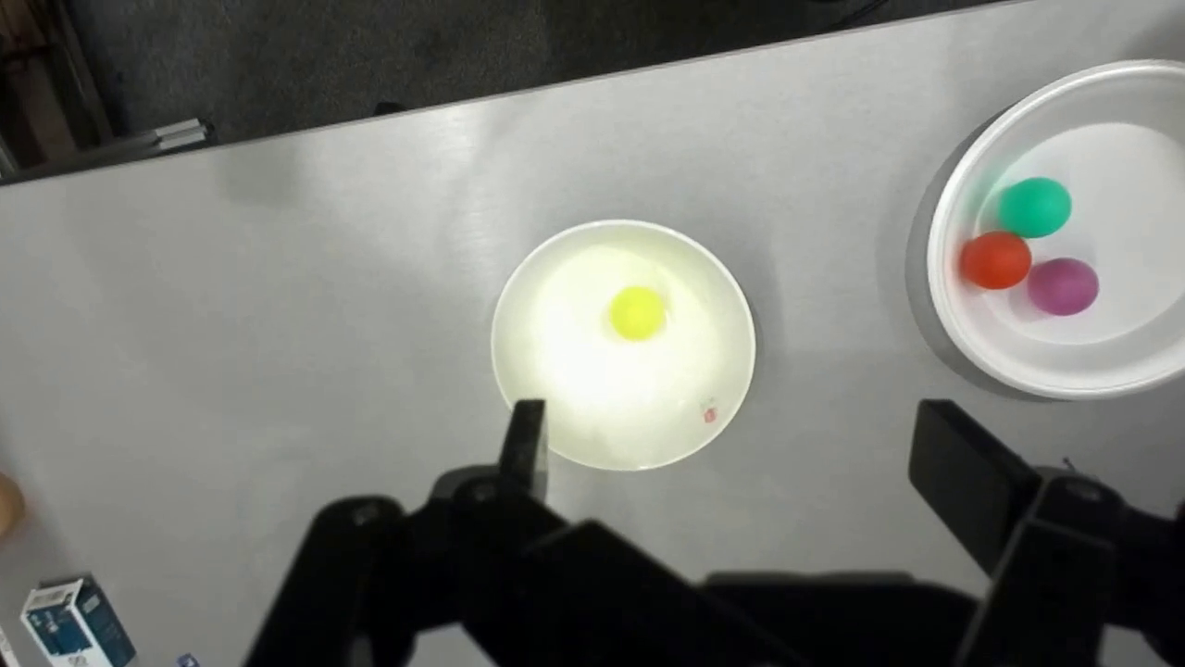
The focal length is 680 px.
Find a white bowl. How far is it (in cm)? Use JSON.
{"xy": [592, 435], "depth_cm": 50.0}
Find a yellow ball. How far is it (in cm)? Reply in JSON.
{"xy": [638, 313], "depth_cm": 48.4}
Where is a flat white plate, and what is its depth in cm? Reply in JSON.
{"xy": [1134, 213], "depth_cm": 46.3}
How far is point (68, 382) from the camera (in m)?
0.595
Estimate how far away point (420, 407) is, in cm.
56.6
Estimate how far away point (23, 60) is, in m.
1.235
